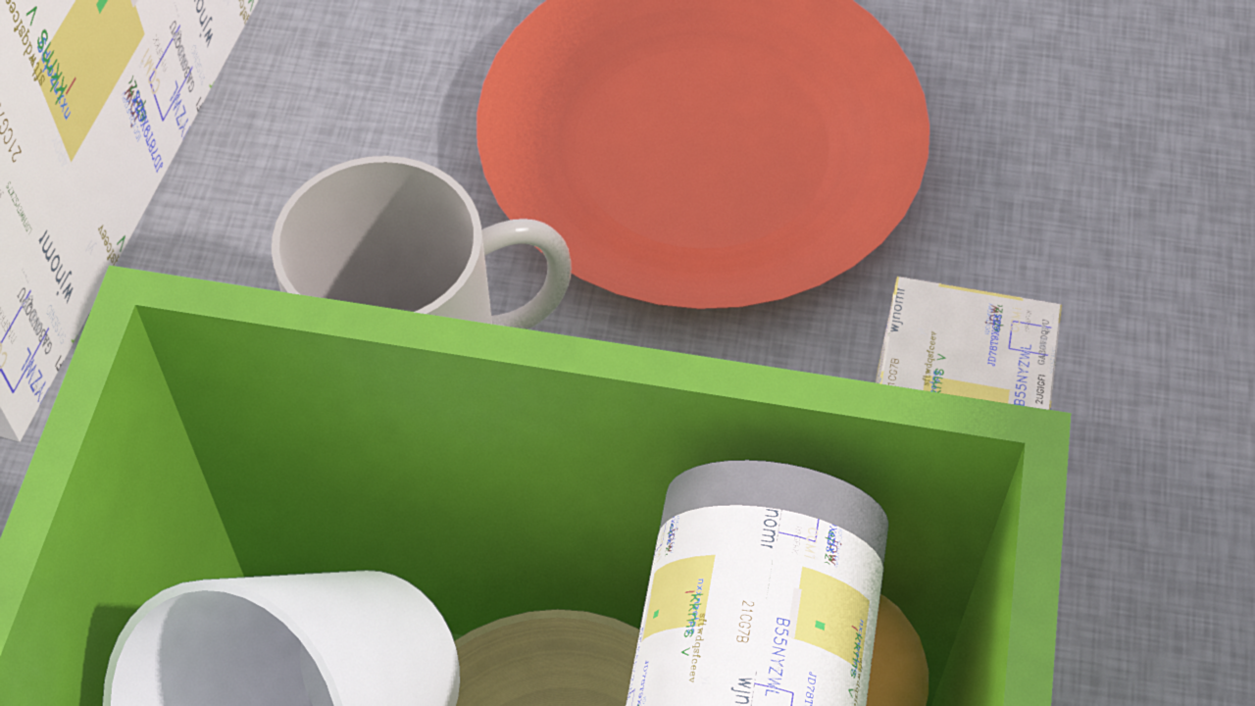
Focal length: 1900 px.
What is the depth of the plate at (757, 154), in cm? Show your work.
Real span ~ 20.5 cm
Endpoints: (479, 154), (928, 154)
Span in pixels = 928 - 479 = 449 px
Distance from the camera = focal length * real span / span in pixels = 1900 * 20.5 / 449 = 86.7 cm
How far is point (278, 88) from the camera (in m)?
0.92
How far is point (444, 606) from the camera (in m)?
0.74
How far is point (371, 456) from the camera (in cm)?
64.7
